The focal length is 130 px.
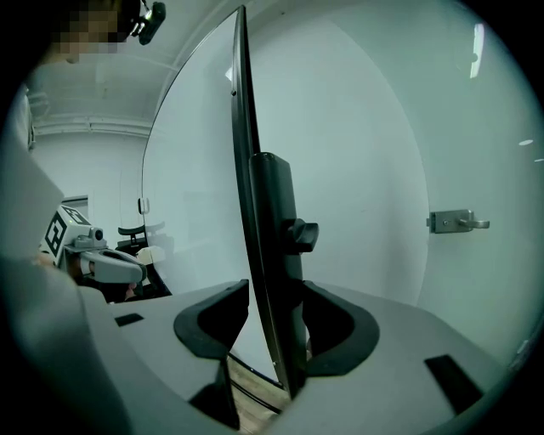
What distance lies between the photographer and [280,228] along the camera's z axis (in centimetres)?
8.0

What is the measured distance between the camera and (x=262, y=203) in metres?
0.08
